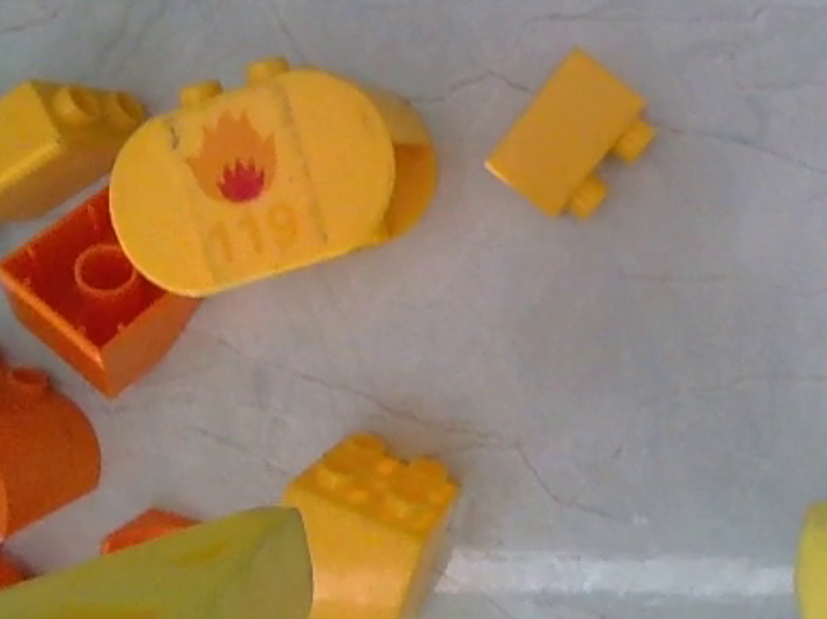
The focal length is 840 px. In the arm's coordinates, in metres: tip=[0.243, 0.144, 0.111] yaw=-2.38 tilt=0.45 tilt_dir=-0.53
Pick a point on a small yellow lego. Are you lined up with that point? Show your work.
Small yellow lego: at (581, 121)
Going straight down, the gripper lands at: (607, 372)
Offset right in the picture ≈ -0.003 m
Offset up in the picture ≈ 0.056 m
Picture right, in the arm's axes = (cos(yaw), sin(yaw)) = (cos(-2.38), sin(-2.38)) = (-0.724, -0.690)
Picture up, in the arm's axes = (-sin(yaw), cos(yaw)) = (0.690, -0.724)
Move = offset right · picture right + offset up · picture up = -0.003 · (-0.724, -0.690) + 0.056 · (0.690, -0.724) = (0.041, -0.038) m
Goal = tip + move = (0.243, 0.144) + (0.041, -0.038) = (0.284, 0.106) m
Distance to move = √(0.041² + (-0.038)²) = 0.056 m
Lined up (within 0.02 m)? 0.056 ≥ 0.02, so no
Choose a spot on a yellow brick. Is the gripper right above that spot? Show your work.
Yellow brick: at (48, 138)
Going straight down, the gripper lands at: (607, 372)
Offset right in the picture ≈ -0.114 m
Offset up in the picture ≈ 0.054 m
Picture right, in the arm's axes = (cos(yaw), sin(yaw)) = (cos(-2.38), sin(-2.38)) = (-0.724, -0.690)
Picture up, in the arm's axes = (-sin(yaw), cos(yaw)) = (0.690, -0.724)
Move = offset right · picture right + offset up · picture up = -0.114 · (-0.724, -0.690) + 0.054 · (0.690, -0.724) = (0.120, 0.040) m
Goal = tip + move = (0.243, 0.144) + (0.120, 0.040) = (0.363, 0.184) m
Distance to move = √(0.120² + 0.040²) = 0.126 m
Lined up (within 0.02 m)? 0.126 ≥ 0.02, so no
